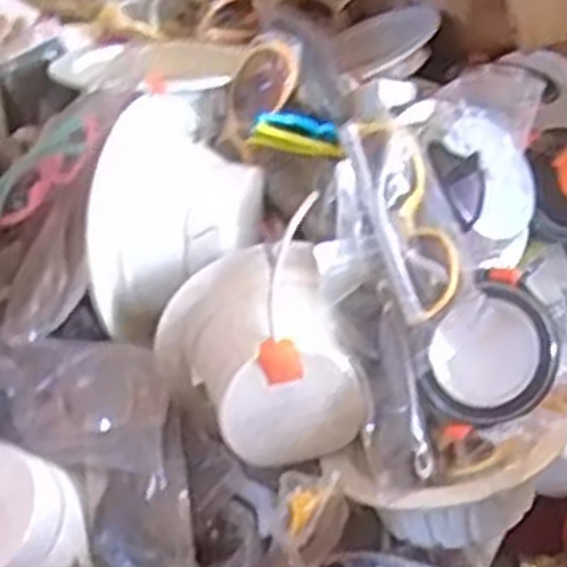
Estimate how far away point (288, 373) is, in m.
0.638
